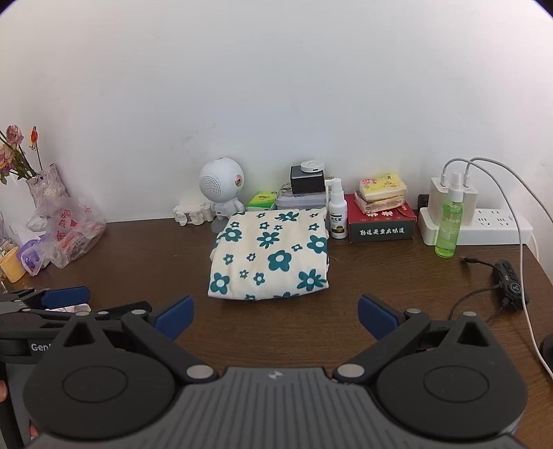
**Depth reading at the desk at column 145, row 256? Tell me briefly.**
About 46.2 cm from the camera.

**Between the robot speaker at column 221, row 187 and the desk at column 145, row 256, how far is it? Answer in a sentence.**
The distance is about 20.8 cm.

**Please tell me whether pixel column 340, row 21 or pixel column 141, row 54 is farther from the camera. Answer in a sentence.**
That's pixel column 141, row 54.

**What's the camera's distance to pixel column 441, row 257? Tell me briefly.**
Looks like 31.9 cm.

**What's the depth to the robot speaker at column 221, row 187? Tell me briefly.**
Maybe 43.6 cm.

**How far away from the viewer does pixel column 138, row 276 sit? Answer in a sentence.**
I'd estimate 40.9 cm.

